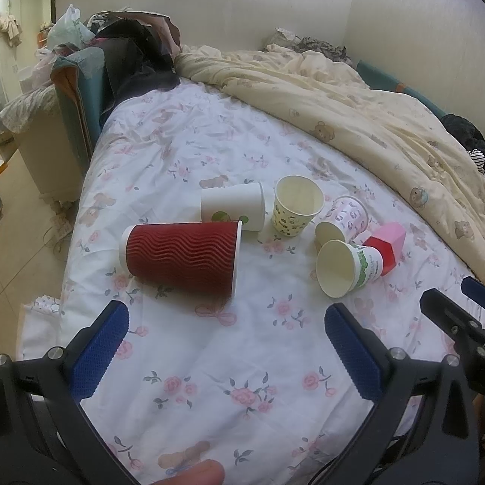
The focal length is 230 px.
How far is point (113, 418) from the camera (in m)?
0.15
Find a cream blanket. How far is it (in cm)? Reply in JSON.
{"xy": [388, 132], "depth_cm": 51.5}
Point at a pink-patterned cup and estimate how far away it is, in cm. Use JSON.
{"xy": [347, 219], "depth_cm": 29.4}
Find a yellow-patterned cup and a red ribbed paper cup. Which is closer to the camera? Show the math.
Yellow-patterned cup: at (298, 196), depth ≈ 29.8 cm
Red ribbed paper cup: at (187, 256), depth ≈ 21.8 cm
Comparison: 21.8 < 29.8
Closer: red ribbed paper cup
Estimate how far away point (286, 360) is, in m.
0.23
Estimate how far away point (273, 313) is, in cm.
26.3
